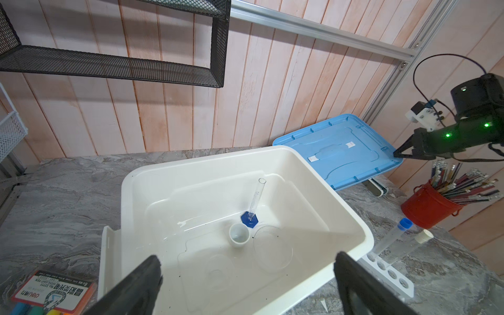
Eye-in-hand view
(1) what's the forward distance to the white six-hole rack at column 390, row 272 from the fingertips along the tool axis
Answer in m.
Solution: 0.173 m
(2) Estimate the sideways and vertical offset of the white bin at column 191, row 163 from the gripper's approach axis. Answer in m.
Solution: left 0.093 m, down 0.051 m
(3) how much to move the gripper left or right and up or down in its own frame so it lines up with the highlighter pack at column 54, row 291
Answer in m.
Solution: left 0.291 m, down 0.197 m
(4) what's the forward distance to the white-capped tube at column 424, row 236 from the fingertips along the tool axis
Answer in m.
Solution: 0.155 m
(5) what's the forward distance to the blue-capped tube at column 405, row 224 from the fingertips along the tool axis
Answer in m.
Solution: 0.170 m
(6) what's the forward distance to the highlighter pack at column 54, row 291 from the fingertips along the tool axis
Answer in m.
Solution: 0.099 m
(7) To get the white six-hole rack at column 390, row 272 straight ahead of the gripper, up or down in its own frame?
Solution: down
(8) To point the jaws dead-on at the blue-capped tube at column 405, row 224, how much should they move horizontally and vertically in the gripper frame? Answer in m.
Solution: right 0.286 m, down 0.144 m
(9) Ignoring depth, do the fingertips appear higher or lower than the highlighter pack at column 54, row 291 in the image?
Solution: higher
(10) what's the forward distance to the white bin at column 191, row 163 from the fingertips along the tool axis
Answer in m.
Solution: 0.212 m
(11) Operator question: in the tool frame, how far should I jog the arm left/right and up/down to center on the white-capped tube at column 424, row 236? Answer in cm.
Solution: right 31.1 cm, down 15.6 cm
